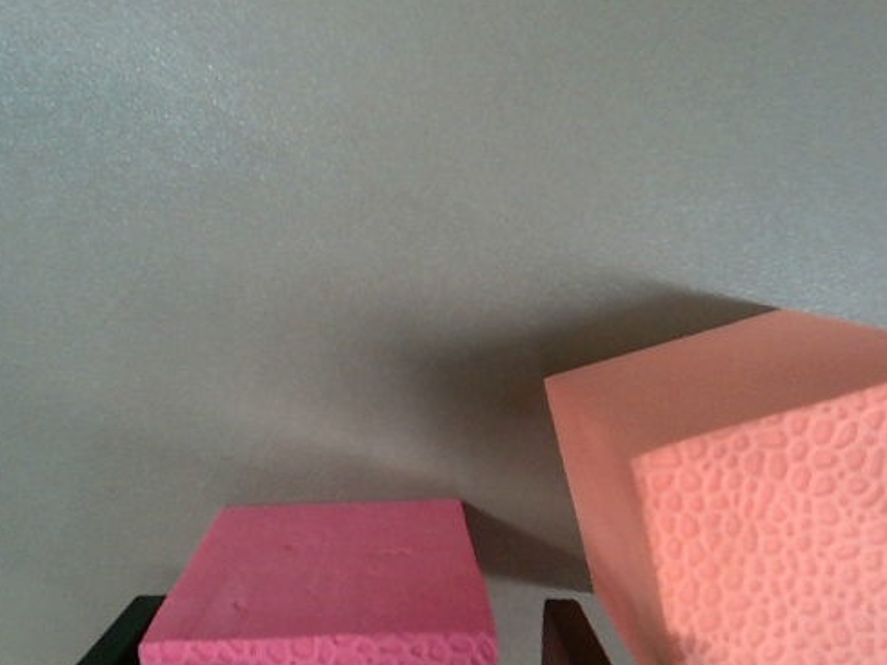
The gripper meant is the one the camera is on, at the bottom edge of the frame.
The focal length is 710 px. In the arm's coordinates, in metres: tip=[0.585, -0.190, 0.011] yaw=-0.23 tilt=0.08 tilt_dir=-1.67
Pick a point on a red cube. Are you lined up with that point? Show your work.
Red cube: at (322, 651)
Where the gripper would land: (355, 644)
Offset right in the picture: about -0.003 m
Offset up in the picture: about 0.025 m
Picture right, in the arm's axes = (cos(yaw), sin(yaw)) = (cos(-0.23), sin(-0.23)) = (0.974, -0.228)
Picture up, in the arm's axes = (-sin(yaw), cos(yaw)) = (0.228, 0.974)
Move = offset right * picture right + offset up * picture up = -0.003 * (0.974, -0.228) + 0.025 * (0.228, 0.974) = (0.003, 0.025) m
Target = tip + move = (0.585, -0.190) + (0.003, 0.025) = (0.588, -0.165) m
Distance to move = sqrt(0.003^2 + 0.025^2) = 0.025 m
Lined up (within 0.02 m)? 0.025 >= 0.02, so no
